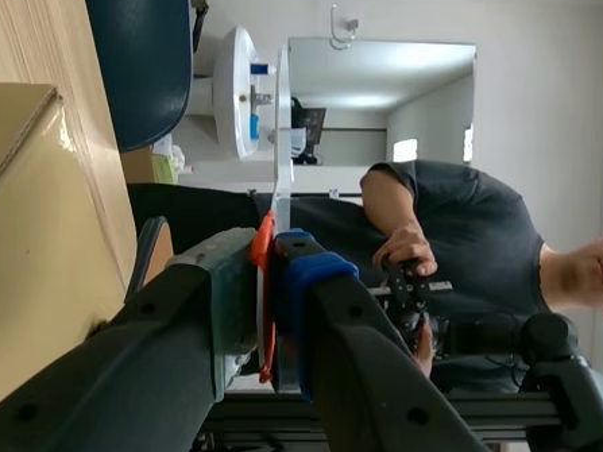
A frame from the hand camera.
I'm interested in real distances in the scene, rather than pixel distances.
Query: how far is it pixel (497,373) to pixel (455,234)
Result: 0.289 m.
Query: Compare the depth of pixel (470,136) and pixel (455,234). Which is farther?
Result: Pixel (470,136).
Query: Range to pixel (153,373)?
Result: 0.078 m.
